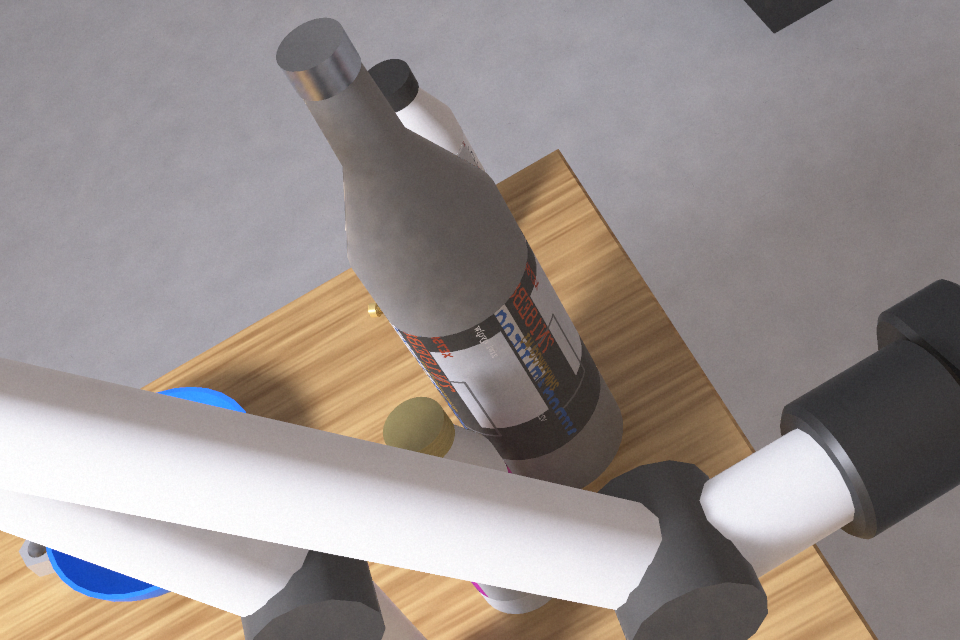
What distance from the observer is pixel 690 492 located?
58.1 centimetres

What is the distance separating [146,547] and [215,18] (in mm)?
2206

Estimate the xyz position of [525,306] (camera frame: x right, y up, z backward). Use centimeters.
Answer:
(2.1, 0.6, -70.7)

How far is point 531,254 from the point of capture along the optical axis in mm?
716

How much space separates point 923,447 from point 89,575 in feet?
1.64

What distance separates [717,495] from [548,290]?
0.18 m

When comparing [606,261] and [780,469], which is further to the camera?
[606,261]

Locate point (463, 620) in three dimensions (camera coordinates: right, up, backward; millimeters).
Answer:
(-8, -155, -782)

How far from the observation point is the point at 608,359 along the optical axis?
2.781 feet

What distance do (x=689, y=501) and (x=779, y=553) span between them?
0.04 metres

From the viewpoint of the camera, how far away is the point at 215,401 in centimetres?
89.7

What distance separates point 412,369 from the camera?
89.8 centimetres

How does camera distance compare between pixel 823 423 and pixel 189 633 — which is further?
pixel 189 633

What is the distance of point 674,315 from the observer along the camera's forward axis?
1.88m

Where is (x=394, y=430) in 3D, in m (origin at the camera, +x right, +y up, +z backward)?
(-0.038, -0.050, -0.685)

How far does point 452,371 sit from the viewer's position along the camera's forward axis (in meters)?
0.72

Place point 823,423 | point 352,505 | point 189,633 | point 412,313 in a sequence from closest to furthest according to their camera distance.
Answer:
point 352,505
point 823,423
point 412,313
point 189,633

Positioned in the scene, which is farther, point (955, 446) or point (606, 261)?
point (606, 261)

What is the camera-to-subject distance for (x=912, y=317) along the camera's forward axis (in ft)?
2.00

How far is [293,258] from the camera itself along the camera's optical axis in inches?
86.60

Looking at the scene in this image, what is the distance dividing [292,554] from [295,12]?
207.6 cm

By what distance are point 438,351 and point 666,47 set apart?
1542 millimetres

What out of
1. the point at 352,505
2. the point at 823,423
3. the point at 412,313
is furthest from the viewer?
the point at 412,313
